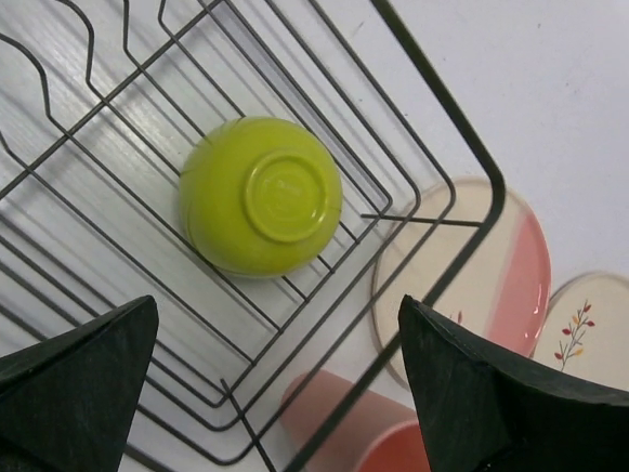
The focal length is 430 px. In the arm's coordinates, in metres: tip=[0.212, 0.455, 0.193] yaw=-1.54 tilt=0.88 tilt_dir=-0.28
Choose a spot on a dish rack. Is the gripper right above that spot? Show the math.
Dish rack: pixel (77, 105)
Where the gripper would land: (204, 269)
Offset right in the picture: about -0.082 m
Offset up in the picture: about 0.110 m
Picture right, in the arm's axes = (cos(yaw), sin(yaw)) = (cos(-1.54), sin(-1.54)) = (0.031, -1.000)
Picture up, in the arm's axes = (-sin(yaw), cos(yaw)) = (1.000, 0.031)
Move = offset right * picture right + offset up * picture up = -0.082 * (0.031, -1.000) + 0.110 * (1.000, 0.031) = (0.107, 0.085) m
Goal = tip + move = (0.212, 0.455) + (0.107, 0.085) = (0.319, 0.540) m
Distance to move = sqrt(0.107^2 + 0.085^2) = 0.137 m
Lined up (within 0.02 m)? 0.137 >= 0.02, so no
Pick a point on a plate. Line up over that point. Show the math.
Plate: pixel (497, 296)
Where the gripper would land: (204, 269)
Offset right in the picture: about 0.283 m
Offset up in the picture: about -0.035 m
Picture right, in the arm's axes = (cos(yaw), sin(yaw)) = (cos(-1.54), sin(-1.54)) = (0.031, -1.000)
Picture up, in the arm's axes = (-sin(yaw), cos(yaw)) = (1.000, 0.031)
Move = offset right * picture right + offset up * picture up = 0.283 * (0.031, -1.000) + (-0.035) * (1.000, 0.031) = (-0.026, -0.284) m
Goal = tip + move = (0.212, 0.455) + (-0.026, -0.284) = (0.186, 0.171) m
Distance to move = sqrt((-0.026)^2 + (-0.284)^2) = 0.285 m
Lined up already (within 0.02 m)? 0.285 >= 0.02, so no
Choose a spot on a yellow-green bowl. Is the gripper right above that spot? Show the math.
Yellow-green bowl: pixel (259, 182)
Where the gripper would land: (204, 269)
Offset right in the picture: about 0.019 m
Offset up in the picture: about 0.054 m
Picture right, in the arm's axes = (cos(yaw), sin(yaw)) = (cos(-1.54), sin(-1.54)) = (0.031, -1.000)
Picture up, in the arm's axes = (-sin(yaw), cos(yaw)) = (1.000, 0.031)
Move = offset right * picture right + offset up * picture up = 0.019 * (0.031, -1.000) + 0.054 * (1.000, 0.031) = (0.055, -0.017) m
Goal = tip + move = (0.212, 0.455) + (0.055, -0.017) = (0.267, 0.438) m
Distance to move = sqrt(0.055^2 + (-0.017)^2) = 0.058 m
Lined up (within 0.02 m)? 0.058 >= 0.02, so no
